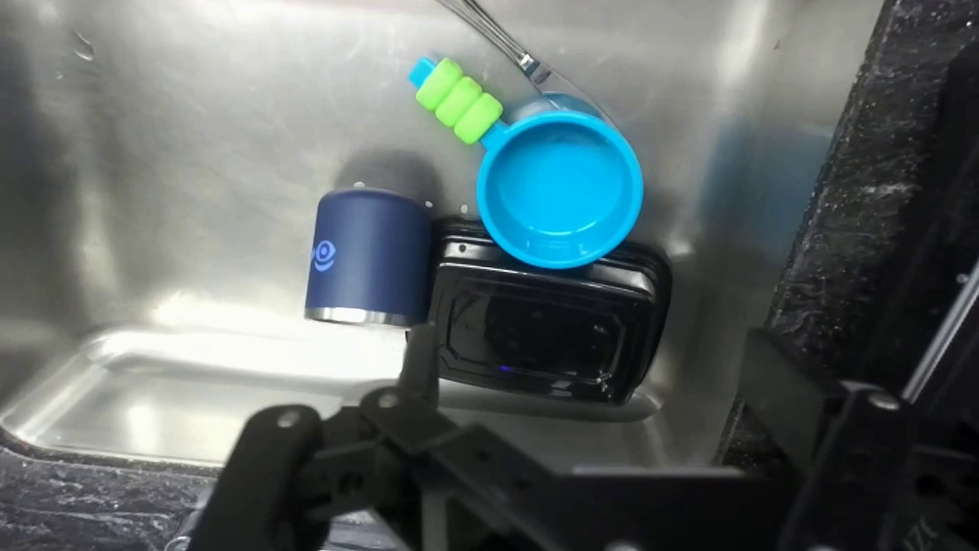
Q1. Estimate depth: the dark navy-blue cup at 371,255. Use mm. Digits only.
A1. 393

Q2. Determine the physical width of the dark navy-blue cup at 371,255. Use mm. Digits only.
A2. 89

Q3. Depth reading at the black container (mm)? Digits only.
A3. 446

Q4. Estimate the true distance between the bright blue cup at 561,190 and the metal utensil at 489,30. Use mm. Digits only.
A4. 130

